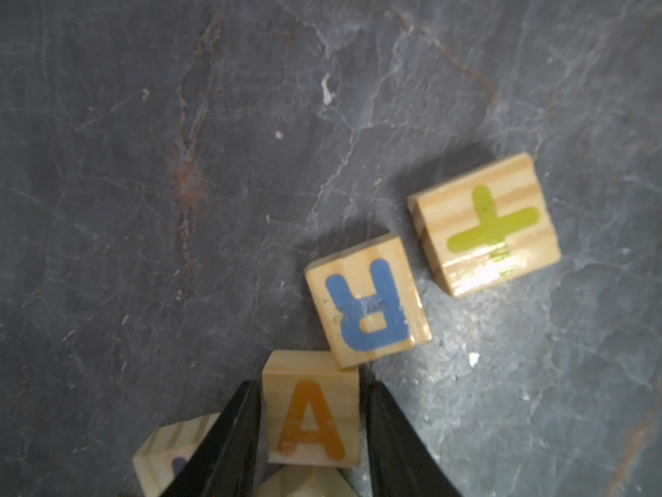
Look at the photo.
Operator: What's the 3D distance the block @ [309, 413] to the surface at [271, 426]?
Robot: 1.3 centimeters
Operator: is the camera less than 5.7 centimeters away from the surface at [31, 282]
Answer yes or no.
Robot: no
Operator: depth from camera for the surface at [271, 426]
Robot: 8.8 centimeters
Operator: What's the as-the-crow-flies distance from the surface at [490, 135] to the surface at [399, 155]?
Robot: 2.8 centimeters
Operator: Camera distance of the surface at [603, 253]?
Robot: 9.2 centimeters
